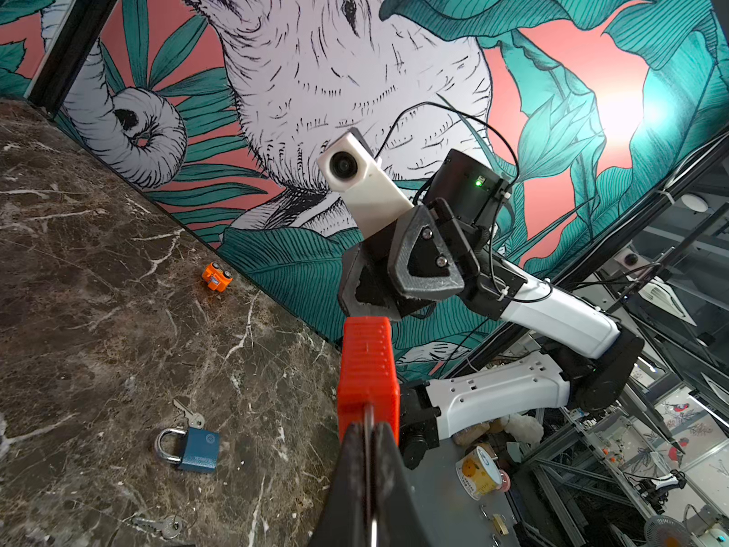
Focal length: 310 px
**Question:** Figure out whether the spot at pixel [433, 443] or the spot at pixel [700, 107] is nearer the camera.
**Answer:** spot at pixel [433, 443]

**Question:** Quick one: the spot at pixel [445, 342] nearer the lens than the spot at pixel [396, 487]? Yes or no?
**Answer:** no

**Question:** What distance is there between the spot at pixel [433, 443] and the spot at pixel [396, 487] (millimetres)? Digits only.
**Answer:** 391

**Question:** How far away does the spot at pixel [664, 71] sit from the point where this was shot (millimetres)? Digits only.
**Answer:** 574

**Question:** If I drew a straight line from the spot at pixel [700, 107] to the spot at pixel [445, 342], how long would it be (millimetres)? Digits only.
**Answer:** 697

